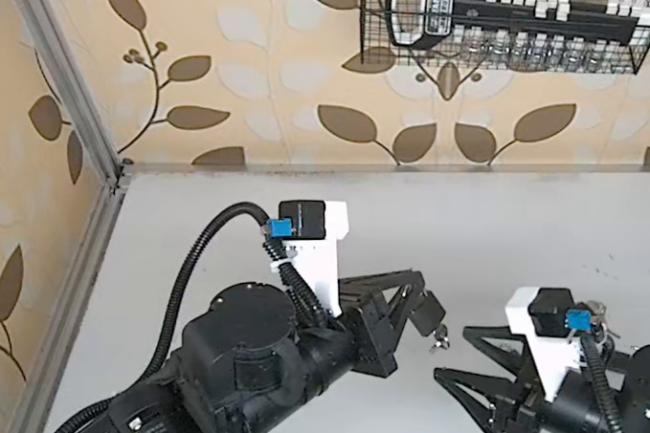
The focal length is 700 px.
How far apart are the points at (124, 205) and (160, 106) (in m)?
0.178
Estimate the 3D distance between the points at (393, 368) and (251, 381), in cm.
12.4
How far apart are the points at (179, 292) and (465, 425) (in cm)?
27.1
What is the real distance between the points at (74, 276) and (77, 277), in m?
0.008
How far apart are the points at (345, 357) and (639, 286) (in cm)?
68.9
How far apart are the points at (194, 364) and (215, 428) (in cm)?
5.1
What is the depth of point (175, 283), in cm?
58.6
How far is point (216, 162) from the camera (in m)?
1.269
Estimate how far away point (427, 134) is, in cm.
121.0
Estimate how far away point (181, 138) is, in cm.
122.1
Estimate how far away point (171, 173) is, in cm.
123.3
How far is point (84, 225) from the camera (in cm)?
122.5
